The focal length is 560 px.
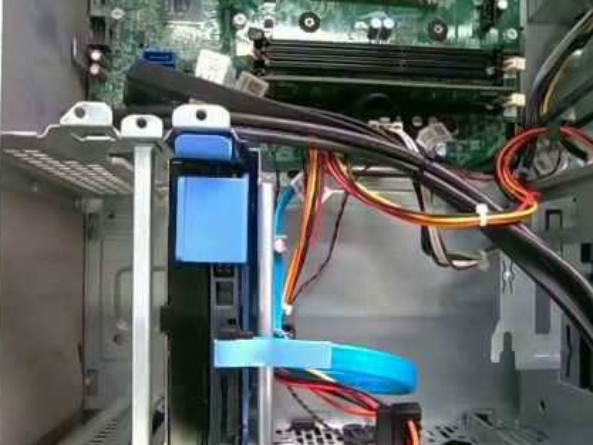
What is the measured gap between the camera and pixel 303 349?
0.531 ft

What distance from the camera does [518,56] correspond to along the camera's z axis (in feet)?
1.05

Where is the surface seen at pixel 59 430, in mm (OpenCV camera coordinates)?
(-110, 96, 258)

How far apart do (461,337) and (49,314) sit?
0.749 ft

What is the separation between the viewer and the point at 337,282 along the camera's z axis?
1.092 feet

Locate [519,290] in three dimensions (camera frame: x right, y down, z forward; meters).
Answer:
(0.113, 0.035, 0.278)

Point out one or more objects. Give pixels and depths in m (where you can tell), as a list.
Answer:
- metal cage (142, 331): 0.173 m
- disk (209, 347): 0.174 m
- flat blue cable (336, 364)

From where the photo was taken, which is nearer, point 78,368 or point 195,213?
point 195,213

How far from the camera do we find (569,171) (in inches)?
10.44

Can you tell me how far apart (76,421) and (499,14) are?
1.066 feet

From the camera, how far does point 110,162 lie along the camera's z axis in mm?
222

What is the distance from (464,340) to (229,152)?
0.729ft

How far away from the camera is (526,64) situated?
0.34 meters

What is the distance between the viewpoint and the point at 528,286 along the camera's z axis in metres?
0.28

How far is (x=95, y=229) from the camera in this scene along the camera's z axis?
32.5 cm

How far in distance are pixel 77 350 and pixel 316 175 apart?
0.16 m

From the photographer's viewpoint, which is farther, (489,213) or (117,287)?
(117,287)

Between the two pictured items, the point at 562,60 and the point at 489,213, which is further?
the point at 562,60
